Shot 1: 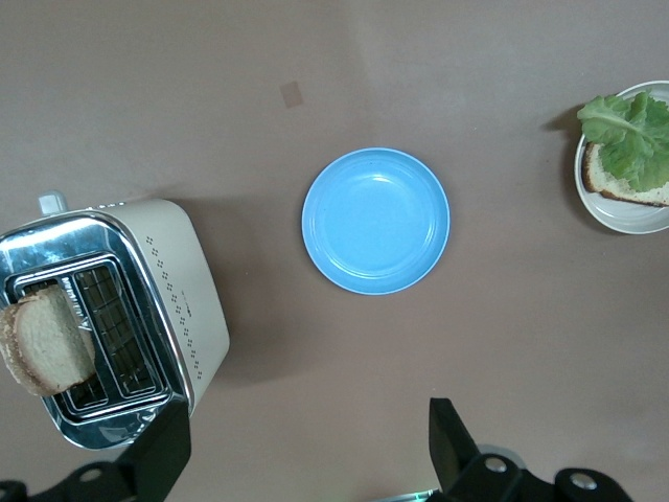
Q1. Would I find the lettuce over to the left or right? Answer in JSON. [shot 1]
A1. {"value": "right"}

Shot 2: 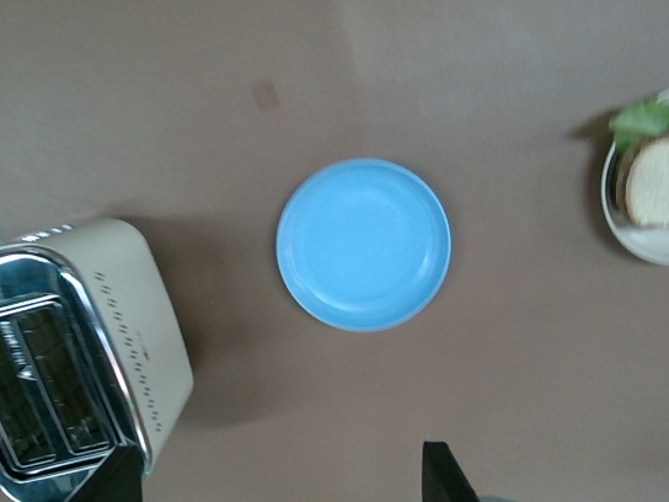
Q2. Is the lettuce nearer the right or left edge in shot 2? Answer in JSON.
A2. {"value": "right"}

